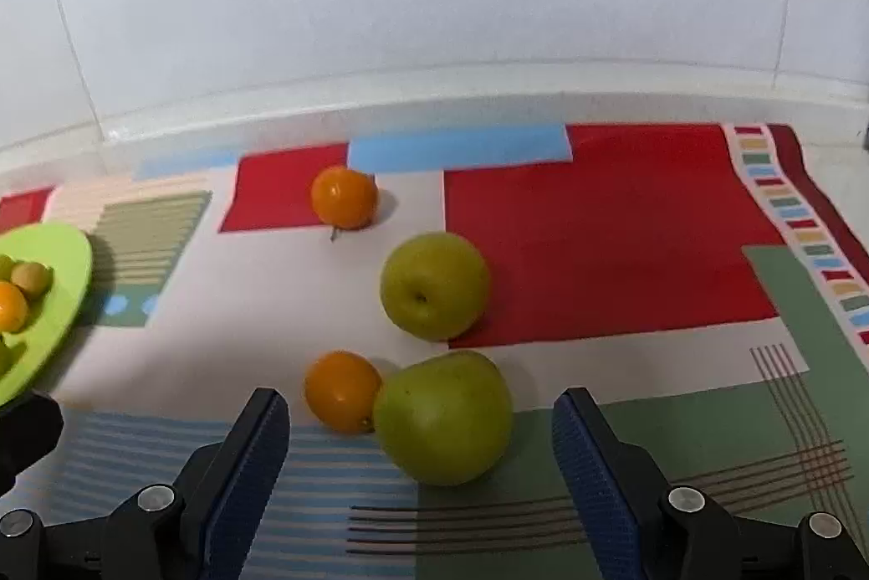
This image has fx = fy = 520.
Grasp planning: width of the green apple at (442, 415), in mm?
49 mm wide.
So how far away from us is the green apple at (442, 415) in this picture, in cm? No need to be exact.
About 16 cm.
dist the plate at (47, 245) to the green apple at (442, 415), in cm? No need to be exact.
Around 34 cm.
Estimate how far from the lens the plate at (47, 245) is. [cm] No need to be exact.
32 cm.
